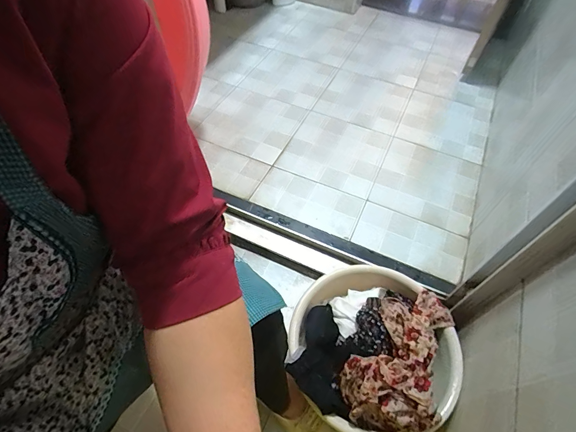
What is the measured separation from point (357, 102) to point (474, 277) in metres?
0.799

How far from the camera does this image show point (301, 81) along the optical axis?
52.27 inches

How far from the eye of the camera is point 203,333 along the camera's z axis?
0.251 m

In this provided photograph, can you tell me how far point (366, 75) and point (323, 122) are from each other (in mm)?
348

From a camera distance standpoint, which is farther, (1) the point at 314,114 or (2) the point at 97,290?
(1) the point at 314,114

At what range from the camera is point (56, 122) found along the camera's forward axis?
0.566ft

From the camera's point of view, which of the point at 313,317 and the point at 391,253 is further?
the point at 391,253

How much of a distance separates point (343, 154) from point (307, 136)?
13.9 centimetres

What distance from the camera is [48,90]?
0.161 m

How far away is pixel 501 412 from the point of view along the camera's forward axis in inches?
18.05

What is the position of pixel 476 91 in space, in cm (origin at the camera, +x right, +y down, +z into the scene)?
(71.0, -46.9, 125.6)

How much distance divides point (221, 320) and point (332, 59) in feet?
4.510

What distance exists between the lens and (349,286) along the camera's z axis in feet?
2.441

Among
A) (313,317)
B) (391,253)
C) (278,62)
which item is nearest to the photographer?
(313,317)

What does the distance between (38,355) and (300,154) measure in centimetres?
85.9

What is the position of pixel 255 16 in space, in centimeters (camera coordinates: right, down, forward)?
(-16.4, -100.5, 168.2)

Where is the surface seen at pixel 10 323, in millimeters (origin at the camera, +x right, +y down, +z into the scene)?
(-170, 65, 206)

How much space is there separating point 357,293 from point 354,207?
0.972 ft

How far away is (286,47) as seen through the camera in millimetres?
1505

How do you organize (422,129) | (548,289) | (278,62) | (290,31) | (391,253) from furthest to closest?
(290,31), (278,62), (422,129), (391,253), (548,289)

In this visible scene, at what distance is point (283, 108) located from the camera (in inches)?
48.04

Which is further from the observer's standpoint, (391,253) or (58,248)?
(391,253)

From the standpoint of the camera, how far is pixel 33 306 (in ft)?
0.775
